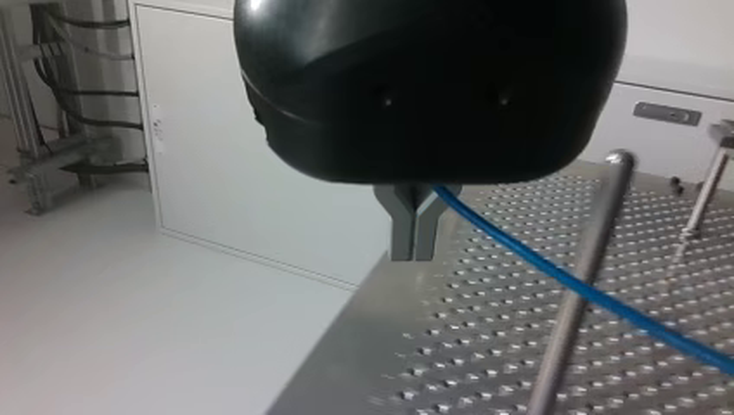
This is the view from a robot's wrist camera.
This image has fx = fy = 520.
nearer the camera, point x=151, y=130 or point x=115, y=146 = Point x=151, y=130
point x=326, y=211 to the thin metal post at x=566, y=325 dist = 1.20 m
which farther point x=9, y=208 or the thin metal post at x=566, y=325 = Point x=9, y=208
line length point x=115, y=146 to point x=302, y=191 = 0.85 m
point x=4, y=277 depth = 1.42 m
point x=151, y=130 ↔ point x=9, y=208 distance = 0.63 m
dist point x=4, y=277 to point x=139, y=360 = 0.54 m
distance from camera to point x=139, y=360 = 1.20 m
